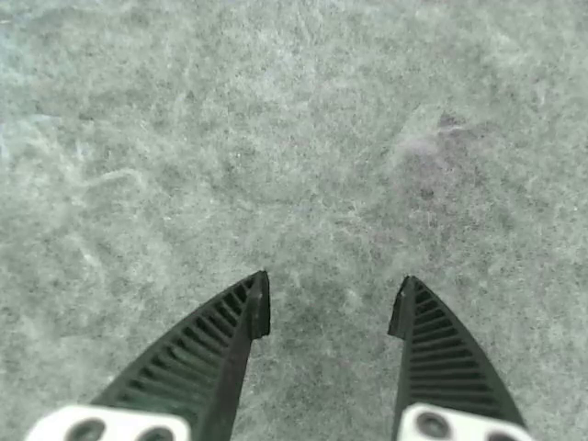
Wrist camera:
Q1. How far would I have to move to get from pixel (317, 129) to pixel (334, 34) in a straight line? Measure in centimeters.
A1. 3.7 centimetres

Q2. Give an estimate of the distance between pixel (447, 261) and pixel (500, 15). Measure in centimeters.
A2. About 9.9 centimetres apart.

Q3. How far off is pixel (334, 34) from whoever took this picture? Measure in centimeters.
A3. It's roughly 15.3 centimetres from the lens.

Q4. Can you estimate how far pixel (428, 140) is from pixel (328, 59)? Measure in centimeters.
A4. Straight line: 4.7 centimetres.

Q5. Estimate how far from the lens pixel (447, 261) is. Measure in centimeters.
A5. Maybe 14.7 centimetres.

